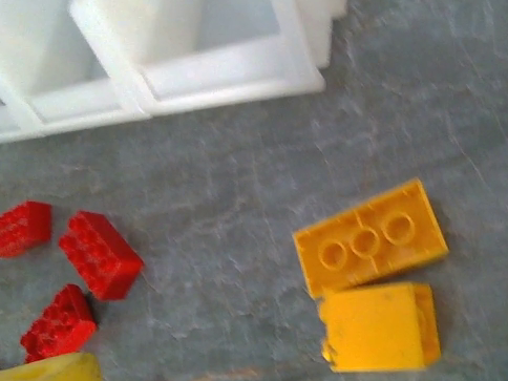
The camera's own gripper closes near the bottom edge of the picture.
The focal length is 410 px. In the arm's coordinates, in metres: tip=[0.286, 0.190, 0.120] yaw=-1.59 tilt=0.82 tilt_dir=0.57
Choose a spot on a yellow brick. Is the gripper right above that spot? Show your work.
Yellow brick: at (380, 326)
Going straight down, the gripper lands at: (405, 345)
Offset right in the picture ≈ -0.009 m
Offset up in the picture ≈ 0.007 m
Picture right, in the arm's axes = (cos(yaw), sin(yaw)) = (cos(-1.59), sin(-1.59)) = (-0.019, -1.000)
Picture up, in the arm's axes = (-sin(yaw), cos(yaw)) = (1.000, -0.019)
Move = offset right × picture right + offset up × picture up = -0.009 × (-0.019, -1.000) + 0.007 × (1.000, -0.019) = (0.007, 0.009) m
New position = tip + move = (0.286, 0.190) + (0.007, 0.009) = (0.293, 0.199) m
Length of the move = √(0.007² + 0.009²) = 0.011 m
Lined up (within 0.02 m)? 0.011 < 0.02, so yes
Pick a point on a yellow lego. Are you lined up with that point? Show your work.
Yellow lego: at (387, 235)
Going straight down, the gripper lands at: (405, 345)
Offset right in the picture ≈ -0.008 m
Offset up in the picture ≈ 0.044 m
Picture right, in the arm's axes = (cos(yaw), sin(yaw)) = (cos(-1.59), sin(-1.59)) = (-0.019, -1.000)
Picture up, in the arm's axes = (-sin(yaw), cos(yaw)) = (1.000, -0.019)
Move = offset right × picture right + offset up × picture up = -0.008 × (-0.019, -1.000) + 0.044 × (1.000, -0.019) = (0.044, 0.007) m
New position = tip + move = (0.286, 0.190) + (0.044, 0.007) = (0.330, 0.197) m
Length of the move = √(0.044² + 0.007²) = 0.045 m
Lined up (within 0.02 m)? 0.045 ≥ 0.02, so no
